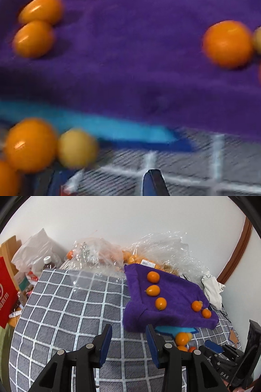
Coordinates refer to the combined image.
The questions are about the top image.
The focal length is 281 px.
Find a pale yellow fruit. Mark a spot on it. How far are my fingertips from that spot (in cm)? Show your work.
Where the fingertips would meet: at (104, 182), depth ≈ 12.9 cm
Pale yellow fruit: at (78, 149), depth ≈ 16.5 cm
Ahead = object depth − fingertip depth = 16.5 − 12.9 = 3.6 cm
Right of the fingertips ≈ -1.5 cm
Down from the fingertips ≈ -1.1 cm
Straight-line distance = √(ahead² + right² + down²) = √(3.6² + (-1.5)² + (-1.1)²) = 4.1 cm
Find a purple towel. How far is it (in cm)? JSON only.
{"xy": [142, 41], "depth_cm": 24.2}
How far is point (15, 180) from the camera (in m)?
0.156
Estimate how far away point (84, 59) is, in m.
0.233
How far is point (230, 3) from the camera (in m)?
0.273
